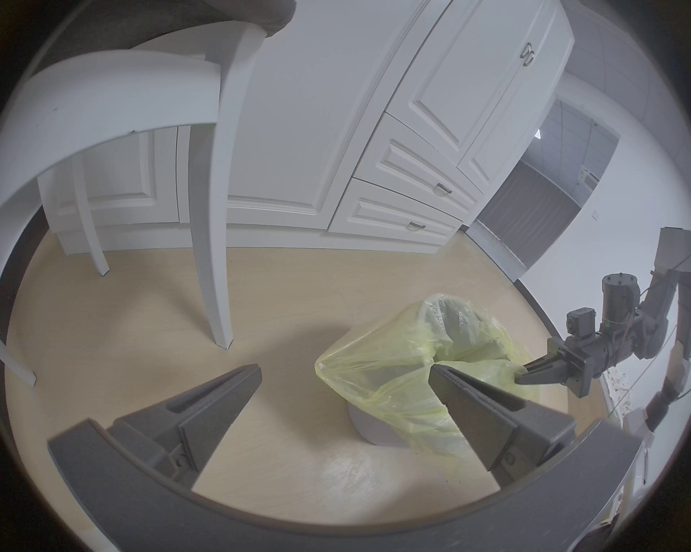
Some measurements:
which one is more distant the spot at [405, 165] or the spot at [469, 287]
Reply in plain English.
I'd go with the spot at [469, 287].
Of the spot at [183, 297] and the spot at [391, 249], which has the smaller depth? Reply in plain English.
It's the spot at [183, 297].
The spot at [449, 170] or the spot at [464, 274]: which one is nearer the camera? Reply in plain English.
The spot at [449, 170], by the look of it.
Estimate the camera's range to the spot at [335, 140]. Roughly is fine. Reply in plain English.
It's roughly 363 millimeters from the lens.
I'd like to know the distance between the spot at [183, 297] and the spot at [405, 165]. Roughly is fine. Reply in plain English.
Just about 664 millimeters.
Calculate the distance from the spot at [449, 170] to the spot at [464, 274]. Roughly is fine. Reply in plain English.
They're about 776 millimeters apart.
